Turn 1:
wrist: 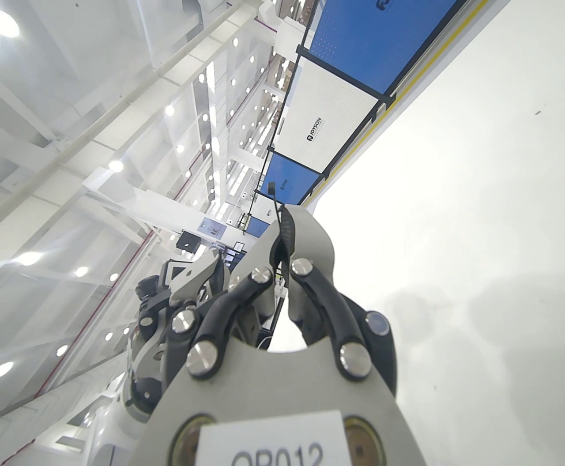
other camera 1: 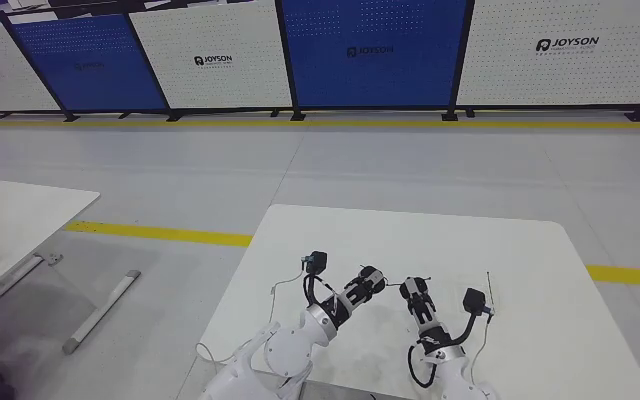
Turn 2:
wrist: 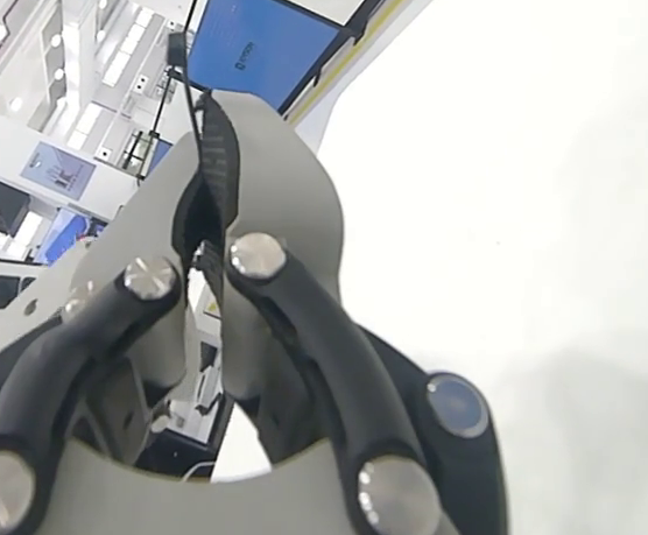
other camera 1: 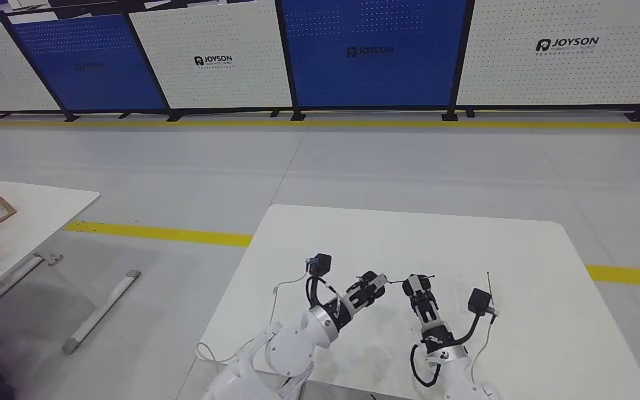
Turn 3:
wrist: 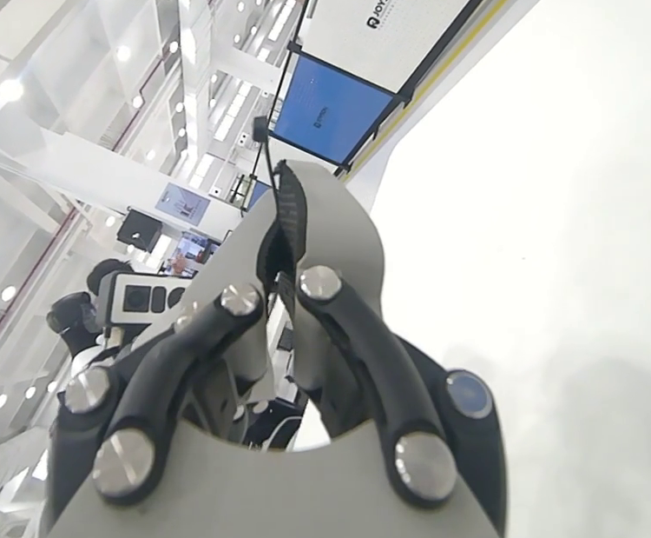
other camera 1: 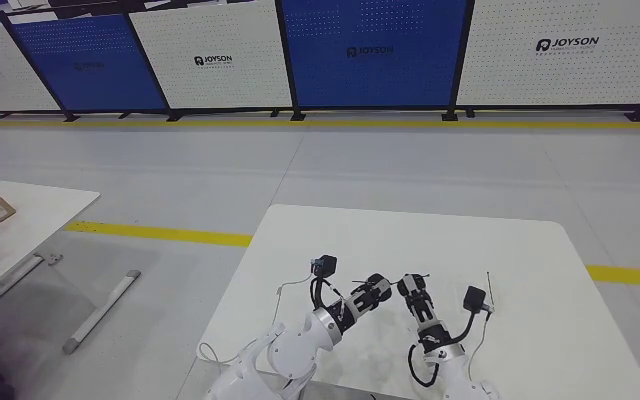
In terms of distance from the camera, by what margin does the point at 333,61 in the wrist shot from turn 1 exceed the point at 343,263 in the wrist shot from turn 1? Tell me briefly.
Approximately 163 cm.
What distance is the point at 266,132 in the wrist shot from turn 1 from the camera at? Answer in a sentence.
It's 647 cm away.
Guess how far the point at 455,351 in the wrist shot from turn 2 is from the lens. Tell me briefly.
Around 32 cm.
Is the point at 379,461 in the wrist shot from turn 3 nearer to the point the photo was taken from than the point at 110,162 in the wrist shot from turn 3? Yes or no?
Yes.
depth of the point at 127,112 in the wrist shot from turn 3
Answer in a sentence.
The point at 127,112 in the wrist shot from turn 3 sits about 553 cm away.
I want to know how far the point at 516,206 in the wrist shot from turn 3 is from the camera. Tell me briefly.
About 32 cm.
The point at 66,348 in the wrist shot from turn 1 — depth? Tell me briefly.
Somewhere near 450 cm.
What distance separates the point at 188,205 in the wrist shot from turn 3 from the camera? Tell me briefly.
About 439 cm from the camera.
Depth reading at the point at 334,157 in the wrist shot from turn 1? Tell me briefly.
306 cm from the camera.
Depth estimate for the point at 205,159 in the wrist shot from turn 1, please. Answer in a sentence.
The depth is 622 cm.
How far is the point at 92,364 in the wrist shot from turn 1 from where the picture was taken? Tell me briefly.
Close to 513 cm.
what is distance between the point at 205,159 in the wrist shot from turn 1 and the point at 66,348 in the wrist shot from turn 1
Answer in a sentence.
They're about 584 cm apart.
